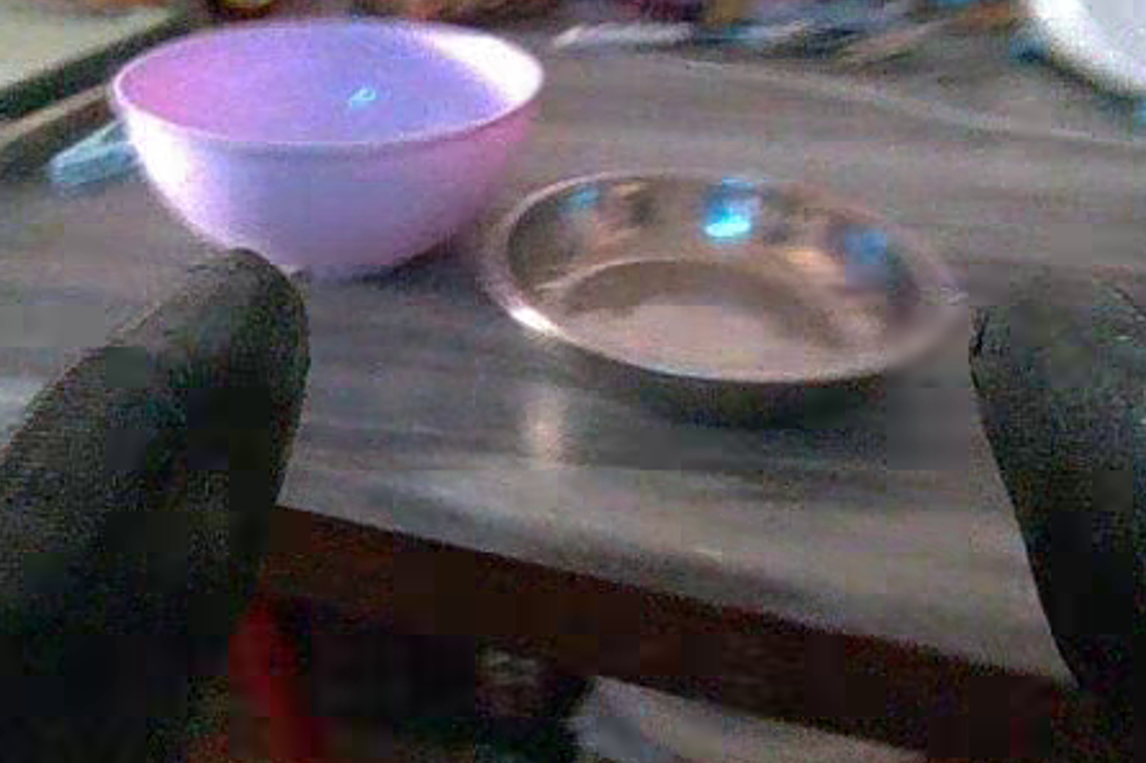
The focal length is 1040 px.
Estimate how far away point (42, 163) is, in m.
0.45
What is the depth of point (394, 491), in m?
0.26
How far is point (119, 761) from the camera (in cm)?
6.5
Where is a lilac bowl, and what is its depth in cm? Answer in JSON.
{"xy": [389, 109], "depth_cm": 40.8}
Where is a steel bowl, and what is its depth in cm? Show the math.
Pixel: (743, 301)
Edge pixels: (494, 298), (959, 298)
Apparent size = 959 - 494 = 465 px
Actual size ~ 13.7 cm
Distance from the camera = focal length * actual size / apparent size = 1040 * 13.7 / 465 = 30.6 cm
